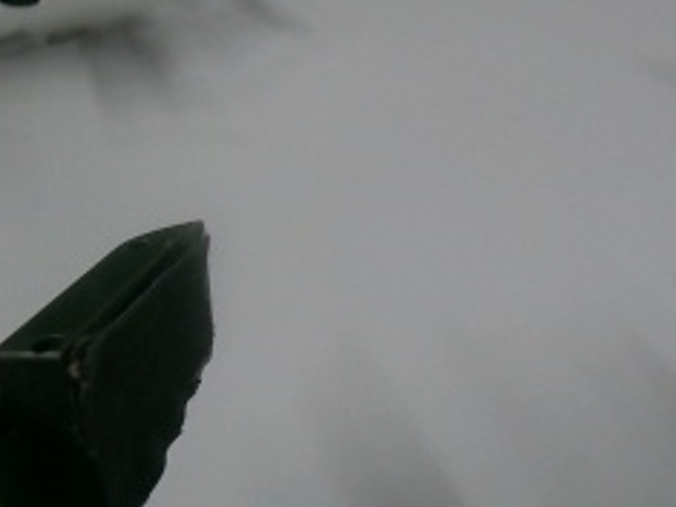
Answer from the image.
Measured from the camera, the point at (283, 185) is 11 inches away.
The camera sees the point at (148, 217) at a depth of 11 inches.
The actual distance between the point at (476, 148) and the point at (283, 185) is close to 3 inches.
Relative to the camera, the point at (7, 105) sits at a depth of 15 inches.
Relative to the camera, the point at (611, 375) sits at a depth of 7 inches.
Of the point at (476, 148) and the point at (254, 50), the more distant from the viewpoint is the point at (254, 50).
